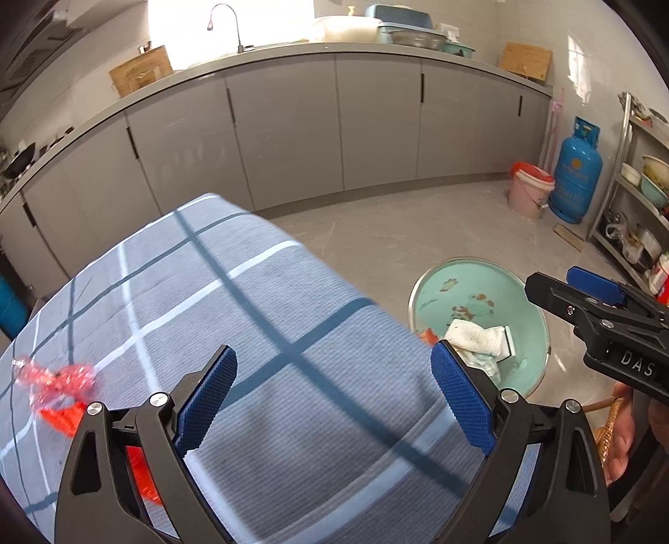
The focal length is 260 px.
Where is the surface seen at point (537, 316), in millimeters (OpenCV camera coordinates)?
(301, 60, 286)

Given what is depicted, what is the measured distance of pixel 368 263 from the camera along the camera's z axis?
37.86 inches

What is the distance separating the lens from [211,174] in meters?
0.93

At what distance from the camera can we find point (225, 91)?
0.72 metres

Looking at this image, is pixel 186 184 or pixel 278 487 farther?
pixel 186 184

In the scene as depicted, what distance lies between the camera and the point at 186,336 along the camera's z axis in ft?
0.61

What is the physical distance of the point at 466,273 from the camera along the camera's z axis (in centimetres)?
36.1

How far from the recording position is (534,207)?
104.8cm

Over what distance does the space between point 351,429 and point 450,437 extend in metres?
0.06

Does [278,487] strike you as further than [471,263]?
No

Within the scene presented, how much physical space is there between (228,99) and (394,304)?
0.96 meters

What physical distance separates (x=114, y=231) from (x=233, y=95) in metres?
0.83

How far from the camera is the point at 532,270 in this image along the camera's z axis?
2.831ft

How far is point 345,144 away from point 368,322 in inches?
40.74

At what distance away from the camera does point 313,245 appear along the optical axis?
3.449 ft

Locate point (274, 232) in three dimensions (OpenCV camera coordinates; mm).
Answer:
(-64, -47, 279)

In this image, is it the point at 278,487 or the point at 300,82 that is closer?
the point at 278,487

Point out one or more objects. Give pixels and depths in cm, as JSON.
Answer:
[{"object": "blue checked woven tablecloth", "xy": [259, 317], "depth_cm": 19.7}]
